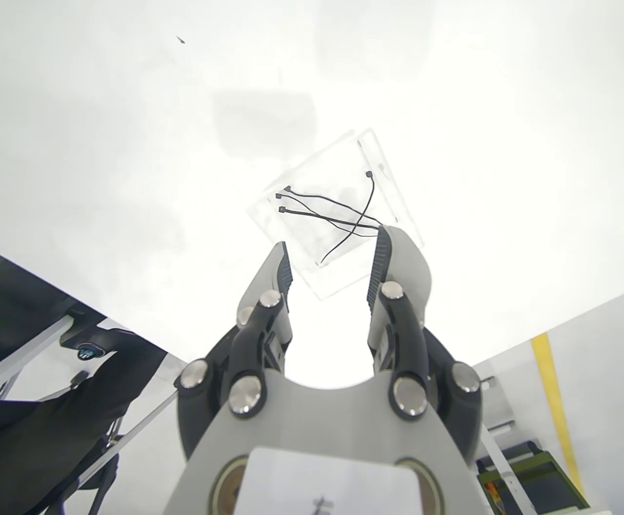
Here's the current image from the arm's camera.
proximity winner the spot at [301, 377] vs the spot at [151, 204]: the spot at [151, 204]
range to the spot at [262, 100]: 14.7 centimetres
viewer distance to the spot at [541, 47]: 14.5 centimetres
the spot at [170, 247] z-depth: 18.9 centimetres
